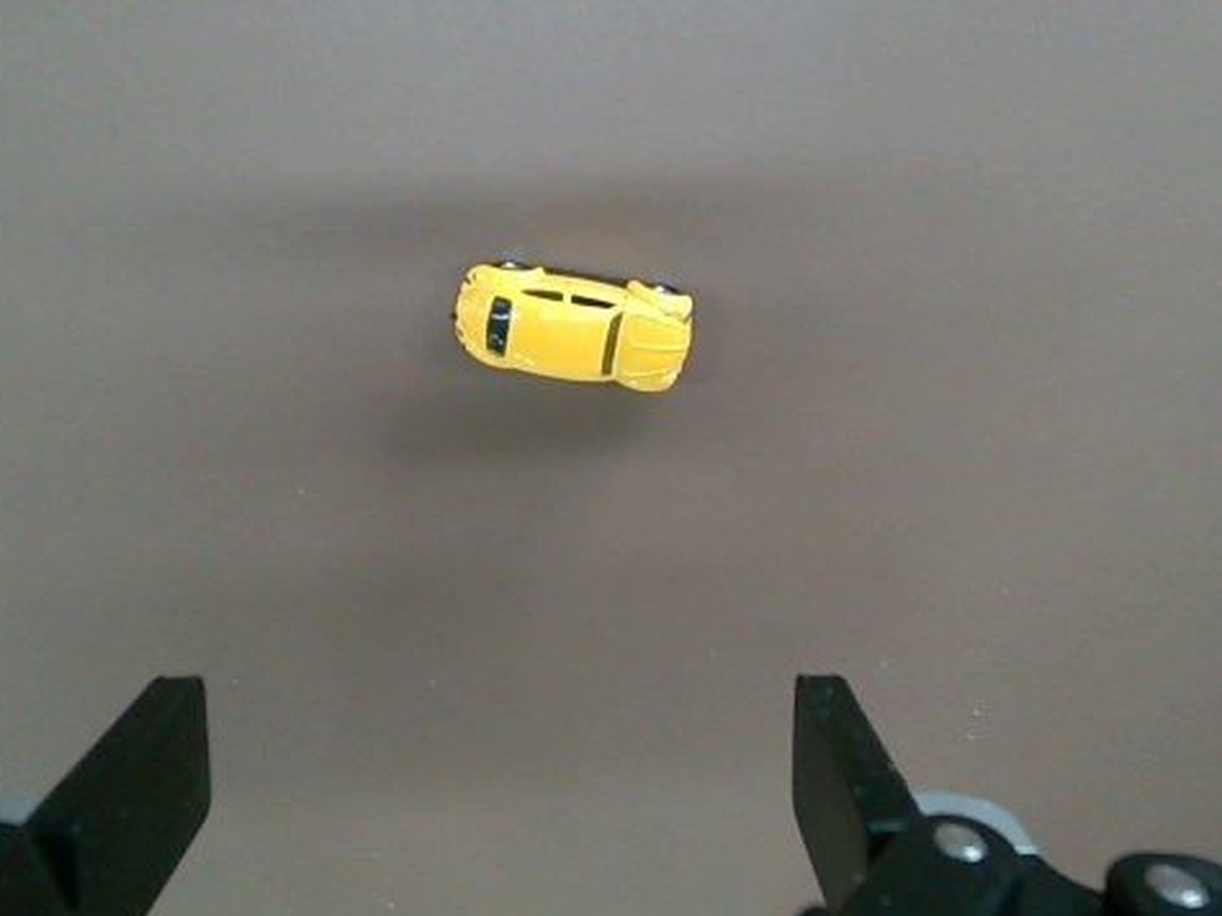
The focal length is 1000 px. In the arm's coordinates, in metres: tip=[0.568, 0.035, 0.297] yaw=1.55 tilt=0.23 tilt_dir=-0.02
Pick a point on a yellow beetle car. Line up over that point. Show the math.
Yellow beetle car: at (533, 320)
Going straight down, the gripper lands at: (543, 249)
Error right in the image: about -0.004 m
Error up in the image: about -0.022 m
Image right, in the arm's axes = (cos(yaw), sin(yaw)) = (cos(1.55), sin(1.55)) = (0.021, 1.000)
Image up, in the arm's axes = (-sin(yaw), cos(yaw)) = (-1.000, 0.021)
Move = error right * image right + error up * image up = -0.004 * (0.021, 1.000) + (-0.022) * (-1.000, 0.021) = (0.022, -0.004) m
Goal = tip + move = (0.568, 0.035) + (0.022, -0.004) = (0.590, 0.031) m
Distance to move = sqrt(0.022^2 + (-0.004)^2) = 0.022 m
Lined up already (within 0.02 m)? 0.022 >= 0.02, so no
